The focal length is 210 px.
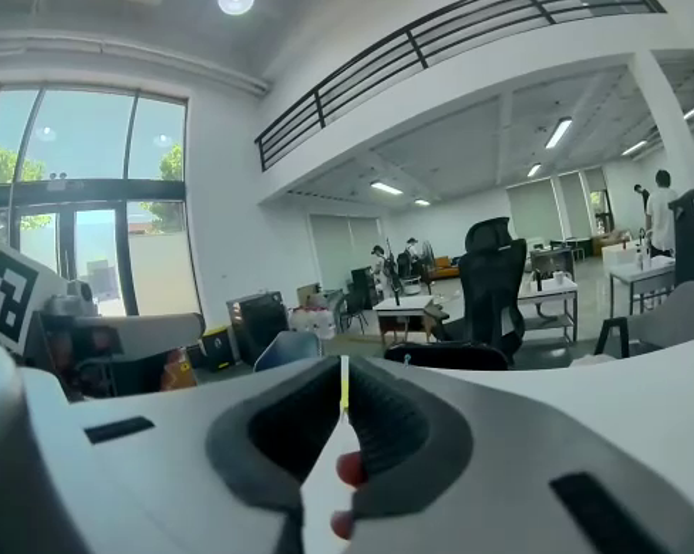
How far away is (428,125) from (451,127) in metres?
0.36

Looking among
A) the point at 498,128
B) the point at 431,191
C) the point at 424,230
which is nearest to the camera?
the point at 498,128

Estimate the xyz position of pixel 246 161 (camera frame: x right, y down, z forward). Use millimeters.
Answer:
(-1785, -2018, 3242)

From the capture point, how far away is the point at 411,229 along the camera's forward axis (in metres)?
6.14

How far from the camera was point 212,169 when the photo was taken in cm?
281.5

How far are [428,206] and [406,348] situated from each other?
5.92 m

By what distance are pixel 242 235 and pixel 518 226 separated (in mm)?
6424

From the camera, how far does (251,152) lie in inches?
129.80

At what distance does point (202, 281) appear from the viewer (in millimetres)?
2768

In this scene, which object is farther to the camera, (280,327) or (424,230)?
(424,230)

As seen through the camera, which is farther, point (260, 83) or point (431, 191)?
point (431, 191)

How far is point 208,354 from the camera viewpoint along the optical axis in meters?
2.35

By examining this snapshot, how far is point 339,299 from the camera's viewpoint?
4020 mm

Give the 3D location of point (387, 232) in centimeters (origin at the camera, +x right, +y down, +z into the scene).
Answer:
(125.1, -136.6, 641.3)

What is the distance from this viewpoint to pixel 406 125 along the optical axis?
6.116 ft

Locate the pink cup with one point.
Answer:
[349, 468]

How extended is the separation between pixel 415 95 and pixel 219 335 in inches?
138.24

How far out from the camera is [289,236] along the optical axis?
12.972 ft
